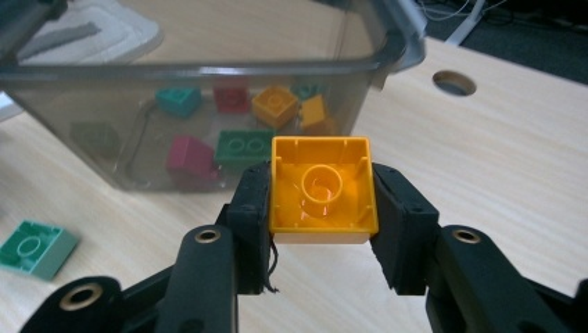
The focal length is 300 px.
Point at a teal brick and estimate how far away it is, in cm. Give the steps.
Pixel: (38, 247)
Opposite edges: (30, 273), (44, 225)
Size in the image = sqrt((44 - 30)**2 + (273 - 225)**2) = 50 px
True size ~ 3.5 cm
Distance from the camera = focal length * true size / size in the image = 300 * 3.5 / 50 = 21.0 cm
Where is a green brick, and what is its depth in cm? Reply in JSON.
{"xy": [243, 147], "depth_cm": 20.4}
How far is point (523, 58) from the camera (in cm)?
152.5
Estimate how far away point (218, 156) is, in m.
0.211
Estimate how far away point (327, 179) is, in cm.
10.0
